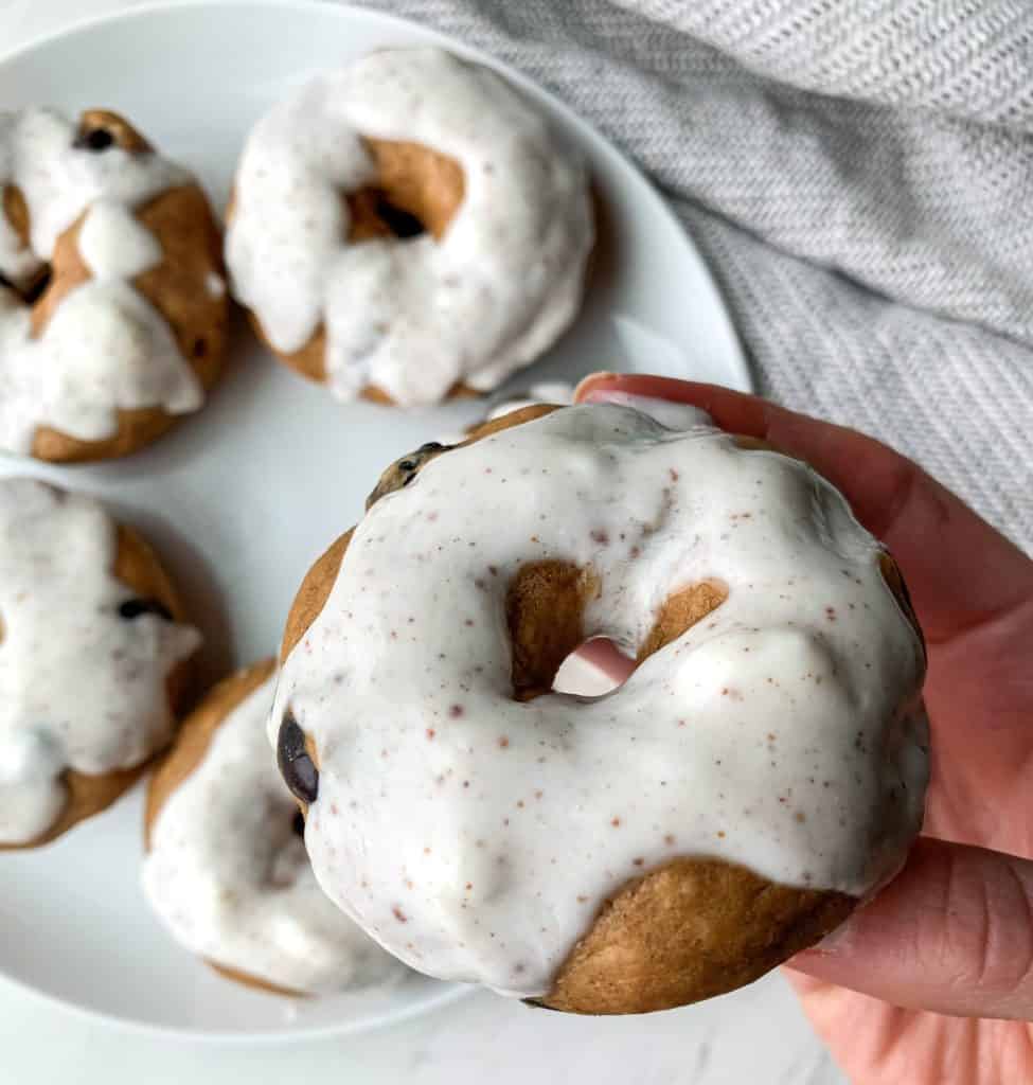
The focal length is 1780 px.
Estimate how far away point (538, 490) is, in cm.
21.3
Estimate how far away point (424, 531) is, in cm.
21.2
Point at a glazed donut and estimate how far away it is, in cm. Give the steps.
Location: (618, 775)
Endpoints: (270, 721), (922, 705)
Span in pixels = √((922 − 270)² + (721 − 705)²) = 652 px
Real span ≈ 7.5 cm
Depth = focal length × real span / span in pixels = 1780 × 7.5 / 652 = 20.5 cm
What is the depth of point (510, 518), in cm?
21.2
